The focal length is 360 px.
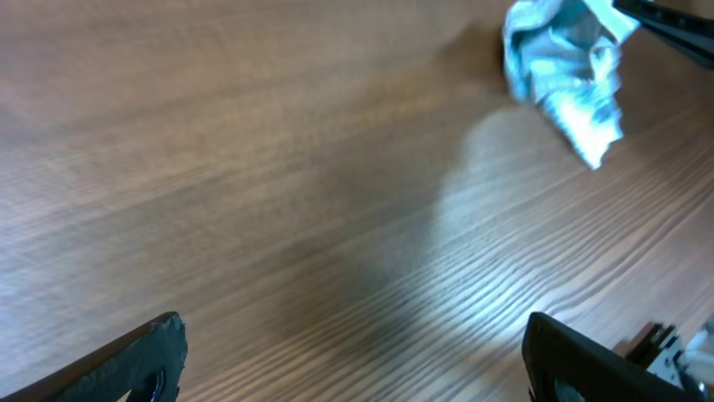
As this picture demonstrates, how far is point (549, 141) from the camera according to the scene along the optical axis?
0.406 metres

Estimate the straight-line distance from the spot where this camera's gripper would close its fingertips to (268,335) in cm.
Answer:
18.0

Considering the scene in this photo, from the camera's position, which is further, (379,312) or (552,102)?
(552,102)

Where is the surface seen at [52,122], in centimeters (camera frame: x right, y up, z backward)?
(-18.2, 4.8, -21.4)

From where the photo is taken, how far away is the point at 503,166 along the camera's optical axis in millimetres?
370

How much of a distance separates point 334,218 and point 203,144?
108mm

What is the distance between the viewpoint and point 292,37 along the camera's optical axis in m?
0.286

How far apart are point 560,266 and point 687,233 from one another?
0.282m

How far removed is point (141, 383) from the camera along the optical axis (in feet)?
0.258

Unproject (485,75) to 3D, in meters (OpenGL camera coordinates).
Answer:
(0.133, 0.131, -0.374)

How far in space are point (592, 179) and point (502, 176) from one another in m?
0.150

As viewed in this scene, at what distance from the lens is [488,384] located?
0.331 metres

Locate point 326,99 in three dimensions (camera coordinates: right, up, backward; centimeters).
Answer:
(-2.5, 8.2, -29.2)

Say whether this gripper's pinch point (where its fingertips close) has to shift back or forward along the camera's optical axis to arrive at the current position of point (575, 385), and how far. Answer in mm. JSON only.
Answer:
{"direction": "back", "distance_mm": 21}

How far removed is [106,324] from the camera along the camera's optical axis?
214 mm

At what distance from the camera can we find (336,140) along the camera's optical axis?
29.2 centimetres

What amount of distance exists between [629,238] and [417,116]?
1.102 feet

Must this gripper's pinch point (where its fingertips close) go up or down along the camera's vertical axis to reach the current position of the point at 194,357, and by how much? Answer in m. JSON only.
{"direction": "down", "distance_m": 0.067}

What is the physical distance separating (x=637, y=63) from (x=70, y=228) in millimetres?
673

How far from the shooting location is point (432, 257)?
1.049 feet

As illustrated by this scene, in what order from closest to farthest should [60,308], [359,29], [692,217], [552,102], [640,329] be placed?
[60,308] < [359,29] < [552,102] < [640,329] < [692,217]

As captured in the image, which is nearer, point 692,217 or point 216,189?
point 216,189

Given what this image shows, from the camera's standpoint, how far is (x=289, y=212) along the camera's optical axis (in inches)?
10.60

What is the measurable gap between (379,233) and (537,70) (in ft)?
0.842

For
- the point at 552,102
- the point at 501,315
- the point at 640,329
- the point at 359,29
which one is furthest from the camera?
the point at 640,329

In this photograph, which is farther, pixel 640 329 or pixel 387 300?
pixel 640 329

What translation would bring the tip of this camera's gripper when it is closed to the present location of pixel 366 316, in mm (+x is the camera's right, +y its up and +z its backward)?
(8, -57, -191)
